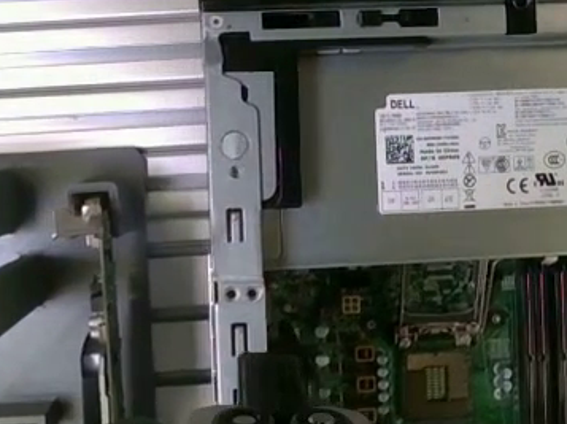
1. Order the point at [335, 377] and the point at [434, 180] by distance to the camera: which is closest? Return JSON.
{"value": "point at [434, 180]"}
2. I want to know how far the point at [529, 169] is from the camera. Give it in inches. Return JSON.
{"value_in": 9.2}
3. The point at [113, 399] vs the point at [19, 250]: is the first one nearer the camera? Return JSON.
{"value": true}
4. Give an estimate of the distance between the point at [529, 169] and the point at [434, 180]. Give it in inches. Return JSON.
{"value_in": 1.4}
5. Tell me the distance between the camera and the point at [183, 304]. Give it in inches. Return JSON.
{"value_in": 14.9}
